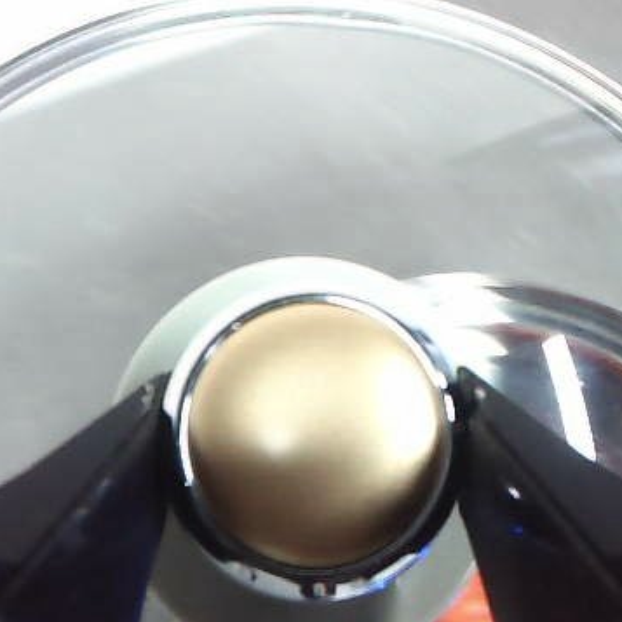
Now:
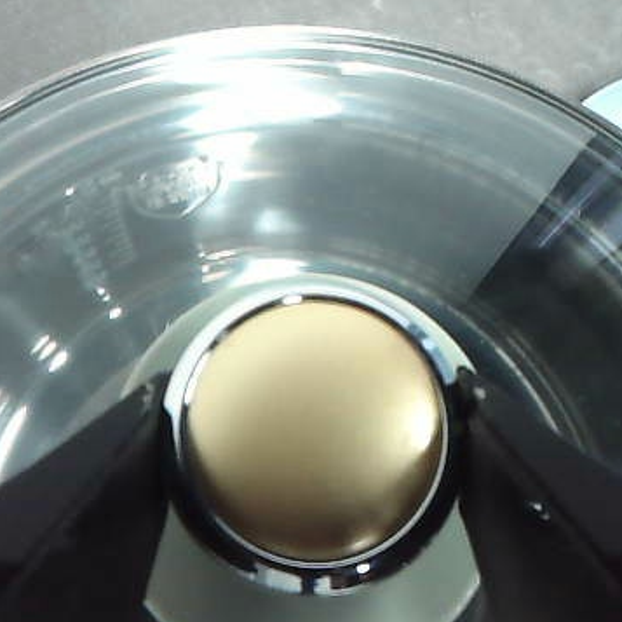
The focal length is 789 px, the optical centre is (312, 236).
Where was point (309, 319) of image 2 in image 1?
moved
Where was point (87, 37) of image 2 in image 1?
hidden
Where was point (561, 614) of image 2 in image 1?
on the gripper
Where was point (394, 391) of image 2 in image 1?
moved
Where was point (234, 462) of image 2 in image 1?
moved
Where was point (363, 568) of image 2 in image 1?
moved
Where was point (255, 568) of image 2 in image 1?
moved
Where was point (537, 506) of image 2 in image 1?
on the gripper
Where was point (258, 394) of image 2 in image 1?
moved
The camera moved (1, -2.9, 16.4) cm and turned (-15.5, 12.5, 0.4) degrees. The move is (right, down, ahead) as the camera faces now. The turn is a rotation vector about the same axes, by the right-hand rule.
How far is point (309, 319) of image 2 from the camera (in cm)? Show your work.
In image 1: it moved, so can't triangulate
Estimated depth ≈ 12.2 cm
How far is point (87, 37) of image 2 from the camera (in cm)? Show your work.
In image 1: hidden, so can't triangulate
Estimated depth ≈ 39.2 cm
